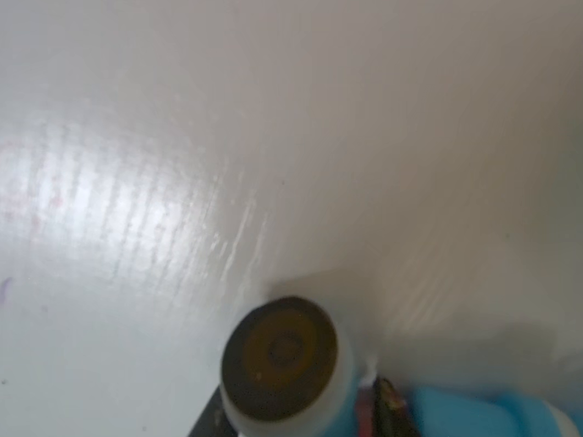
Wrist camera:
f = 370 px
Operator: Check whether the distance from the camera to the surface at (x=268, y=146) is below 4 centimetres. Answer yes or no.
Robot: No.
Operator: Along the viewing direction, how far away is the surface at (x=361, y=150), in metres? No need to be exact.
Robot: Around 0.07 metres.
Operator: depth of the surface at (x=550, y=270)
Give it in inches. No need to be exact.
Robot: Around 3 inches.
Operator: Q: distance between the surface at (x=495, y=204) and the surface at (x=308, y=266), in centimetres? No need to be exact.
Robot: Around 4 centimetres.
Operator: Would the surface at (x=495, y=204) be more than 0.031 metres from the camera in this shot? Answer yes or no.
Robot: Yes.
